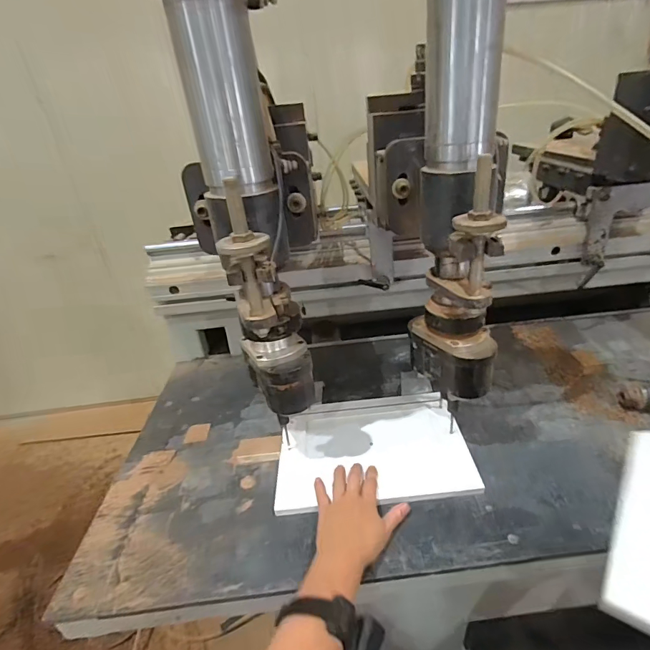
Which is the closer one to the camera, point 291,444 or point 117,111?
point 291,444

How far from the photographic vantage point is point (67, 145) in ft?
7.581

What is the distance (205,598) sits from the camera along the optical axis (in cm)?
46.9

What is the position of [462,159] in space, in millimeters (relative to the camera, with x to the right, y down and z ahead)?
(158, -189, 462)

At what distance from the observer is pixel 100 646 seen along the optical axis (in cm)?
112.8

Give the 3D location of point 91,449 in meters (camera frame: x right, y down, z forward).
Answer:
(-1.016, 0.546, 1.838)

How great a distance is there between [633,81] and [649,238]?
0.327 m

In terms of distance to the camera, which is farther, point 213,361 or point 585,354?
point 213,361

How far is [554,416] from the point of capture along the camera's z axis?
656 millimetres

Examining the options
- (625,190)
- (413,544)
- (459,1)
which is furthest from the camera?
(625,190)

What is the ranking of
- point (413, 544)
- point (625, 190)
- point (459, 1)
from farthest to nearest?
point (625, 190) → point (413, 544) → point (459, 1)

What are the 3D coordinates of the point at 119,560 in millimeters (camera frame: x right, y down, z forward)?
(-260, 302, 530)

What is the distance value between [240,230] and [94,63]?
2.310m

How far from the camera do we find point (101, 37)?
217.0cm

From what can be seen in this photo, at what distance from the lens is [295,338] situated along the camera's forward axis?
579 millimetres

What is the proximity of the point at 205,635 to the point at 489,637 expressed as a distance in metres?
0.742

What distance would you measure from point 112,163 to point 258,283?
2367mm

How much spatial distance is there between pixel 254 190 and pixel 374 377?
44.7 cm

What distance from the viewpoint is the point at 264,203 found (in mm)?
492

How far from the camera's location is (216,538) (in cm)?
53.7

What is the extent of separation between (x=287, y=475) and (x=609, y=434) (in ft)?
1.628

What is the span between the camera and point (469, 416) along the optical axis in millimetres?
662

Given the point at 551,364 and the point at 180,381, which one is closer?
the point at 551,364
